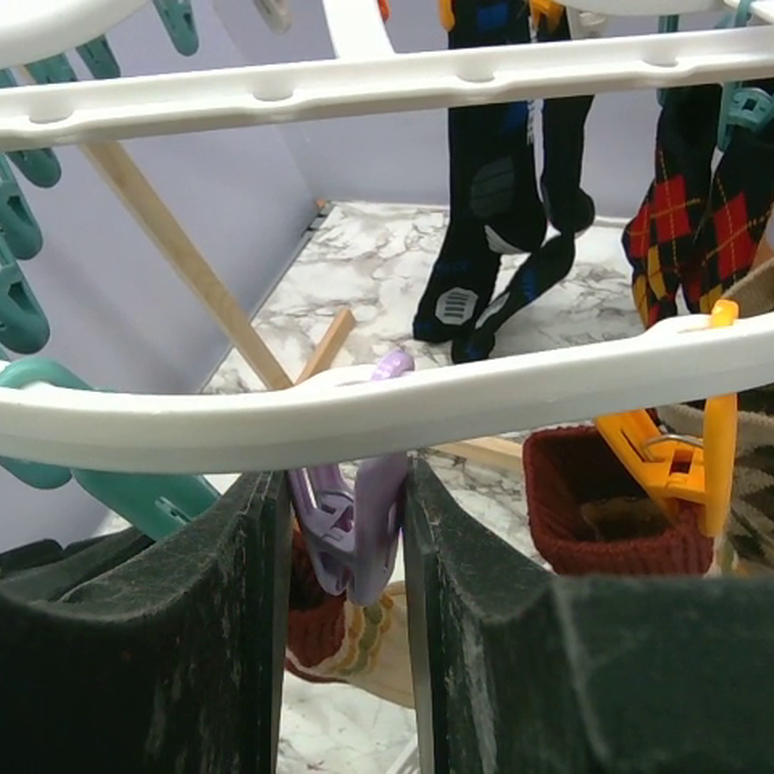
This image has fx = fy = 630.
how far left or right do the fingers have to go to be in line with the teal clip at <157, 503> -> left: 4.0 cm
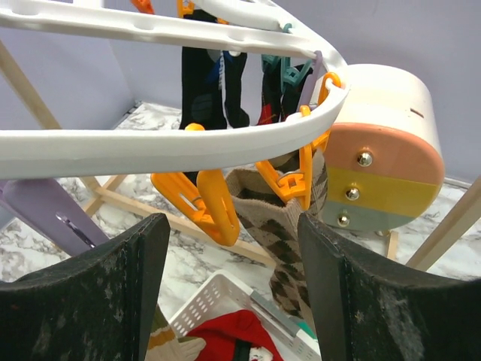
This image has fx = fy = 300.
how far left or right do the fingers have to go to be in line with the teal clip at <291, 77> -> right: 5.6 cm
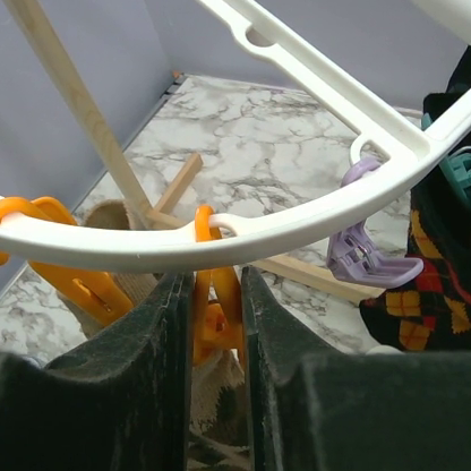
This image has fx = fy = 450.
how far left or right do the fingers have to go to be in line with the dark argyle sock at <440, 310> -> right: 15.7 cm
